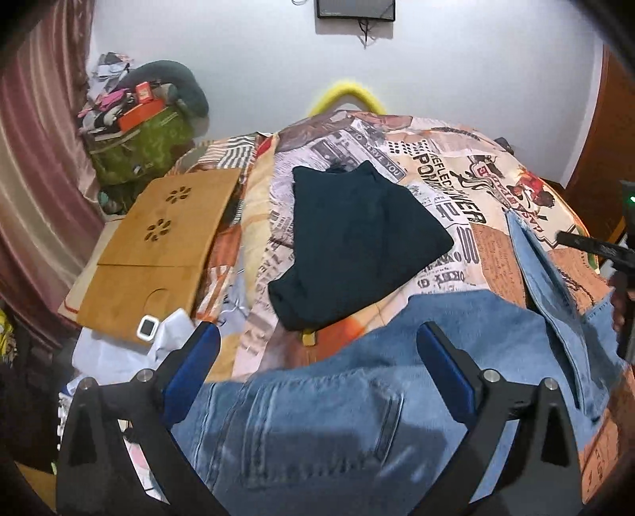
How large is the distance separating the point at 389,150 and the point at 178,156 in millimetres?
1189

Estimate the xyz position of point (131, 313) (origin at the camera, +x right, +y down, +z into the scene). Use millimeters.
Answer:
(-346, 107, 346)

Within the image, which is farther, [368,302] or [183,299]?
[183,299]

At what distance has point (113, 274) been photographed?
1.313ft

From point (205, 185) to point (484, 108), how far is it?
1.69 meters

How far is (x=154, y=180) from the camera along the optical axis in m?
0.63

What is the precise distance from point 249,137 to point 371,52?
874 mm

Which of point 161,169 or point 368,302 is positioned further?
point 161,169

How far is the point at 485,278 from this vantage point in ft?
0.85

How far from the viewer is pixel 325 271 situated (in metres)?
0.33

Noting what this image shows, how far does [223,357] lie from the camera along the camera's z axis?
27.6 centimetres

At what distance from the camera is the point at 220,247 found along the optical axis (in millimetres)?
483

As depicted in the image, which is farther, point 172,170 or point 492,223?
point 172,170

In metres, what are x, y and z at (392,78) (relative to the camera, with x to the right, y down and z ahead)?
(0.423, -1.008, 1.070)

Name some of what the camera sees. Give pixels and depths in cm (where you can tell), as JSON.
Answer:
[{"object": "leg", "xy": [556, 278]}, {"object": "printed bed cover", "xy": [456, 178], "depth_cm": 50.0}, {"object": "stuffed green bag", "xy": [146, 146], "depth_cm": 92.5}, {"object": "wooden lap tray", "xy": [158, 237], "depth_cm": 46.3}, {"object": "folded dark garment", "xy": [357, 246], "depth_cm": 33.7}]

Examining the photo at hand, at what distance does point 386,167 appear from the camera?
1.810ft

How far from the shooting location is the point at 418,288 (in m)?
0.27

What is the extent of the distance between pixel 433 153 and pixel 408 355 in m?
0.55
